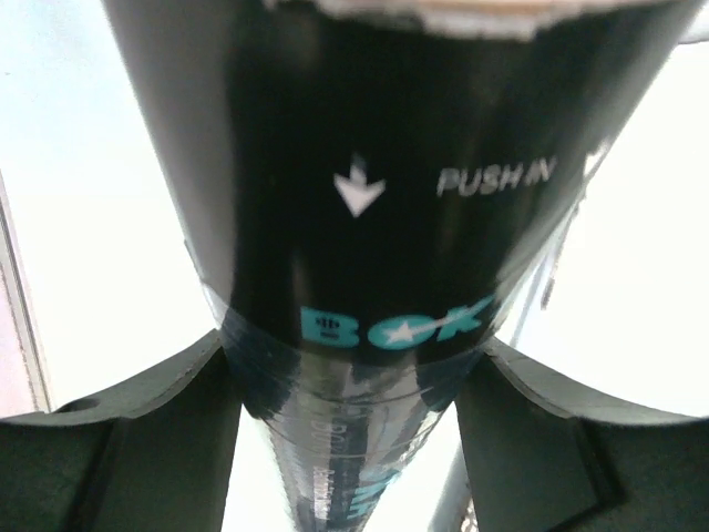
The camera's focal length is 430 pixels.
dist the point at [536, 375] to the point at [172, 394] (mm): 72
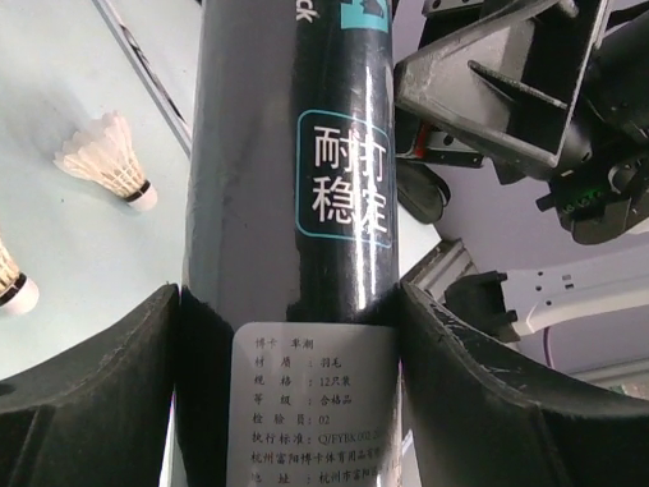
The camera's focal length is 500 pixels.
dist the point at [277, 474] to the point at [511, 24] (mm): 179
